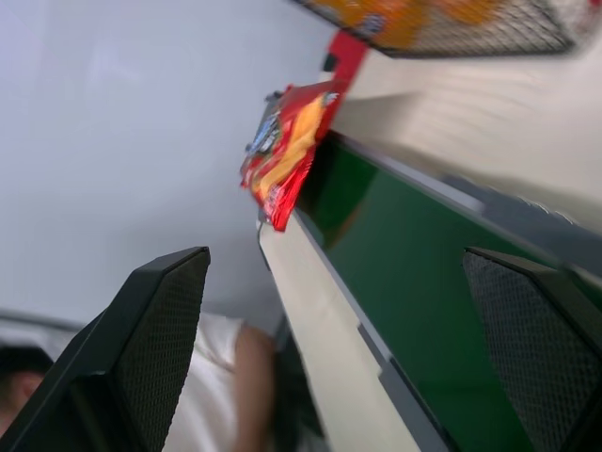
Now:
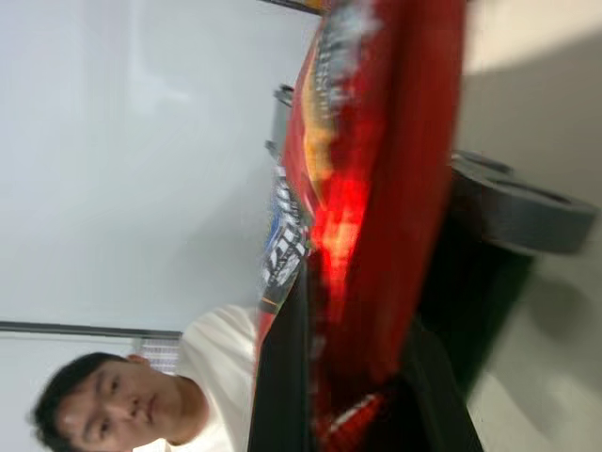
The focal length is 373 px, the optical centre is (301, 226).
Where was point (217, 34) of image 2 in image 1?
[205, 17]
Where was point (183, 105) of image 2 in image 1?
[154, 83]
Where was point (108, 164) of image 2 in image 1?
[54, 129]
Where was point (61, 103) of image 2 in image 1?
[7, 48]
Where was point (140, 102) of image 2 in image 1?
[105, 69]
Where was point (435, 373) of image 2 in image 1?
on the gripper
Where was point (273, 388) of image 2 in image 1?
on the gripper
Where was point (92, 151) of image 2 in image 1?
[37, 111]
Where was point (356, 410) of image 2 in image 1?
moved
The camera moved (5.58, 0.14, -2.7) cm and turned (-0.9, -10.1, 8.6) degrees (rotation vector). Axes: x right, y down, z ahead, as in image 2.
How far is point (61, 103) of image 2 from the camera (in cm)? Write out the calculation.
In image 1: (7, 48)
Lens distortion: too large to triangulate
Depth by eye ≈ 82.9 cm
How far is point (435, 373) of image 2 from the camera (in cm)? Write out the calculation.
In image 1: it moves with the camera, so can't triangulate
Depth by eye ≈ 6.4 cm
